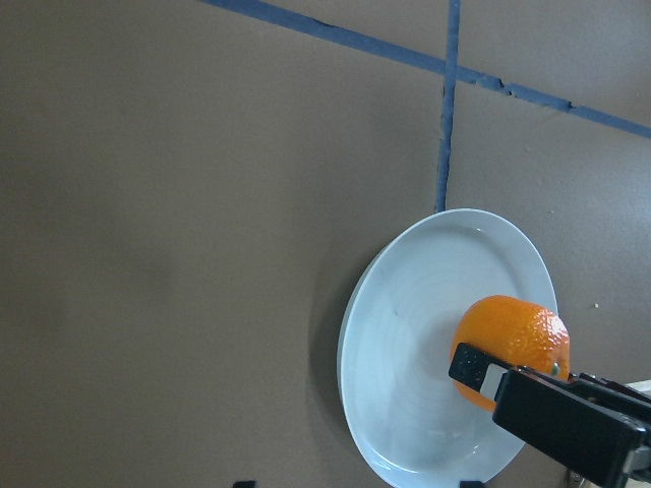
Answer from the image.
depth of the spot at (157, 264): 0.24 m
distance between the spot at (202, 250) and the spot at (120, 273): 0.04 m
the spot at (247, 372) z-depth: 0.26 m
